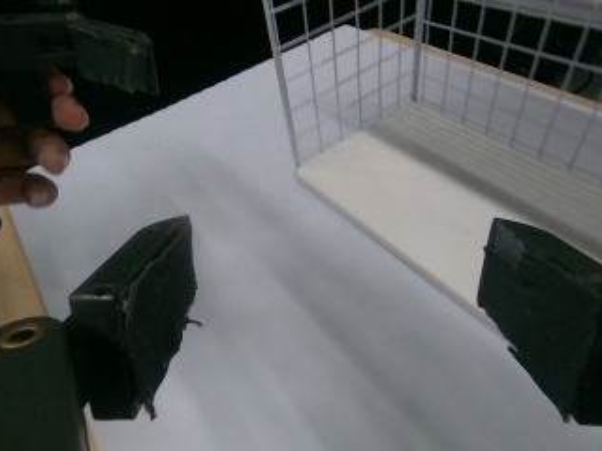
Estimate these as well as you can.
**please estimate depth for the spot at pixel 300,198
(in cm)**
I'd estimate 36.1cm.

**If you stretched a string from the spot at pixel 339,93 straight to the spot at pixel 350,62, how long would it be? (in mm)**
I get 71mm.

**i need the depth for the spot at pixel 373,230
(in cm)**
Its depth is about 31.3cm.

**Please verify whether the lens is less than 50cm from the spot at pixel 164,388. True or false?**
True.

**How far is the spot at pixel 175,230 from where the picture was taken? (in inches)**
That's 3.4in.

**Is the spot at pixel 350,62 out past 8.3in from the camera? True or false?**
True.

